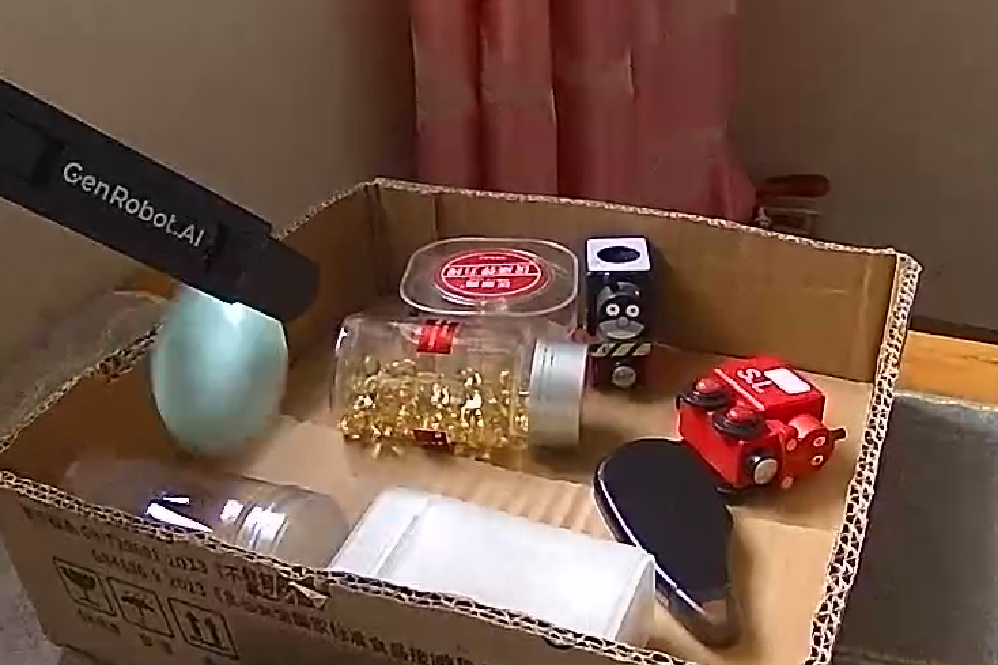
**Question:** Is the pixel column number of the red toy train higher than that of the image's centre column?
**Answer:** yes

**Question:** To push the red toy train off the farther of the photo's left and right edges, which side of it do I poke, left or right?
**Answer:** right

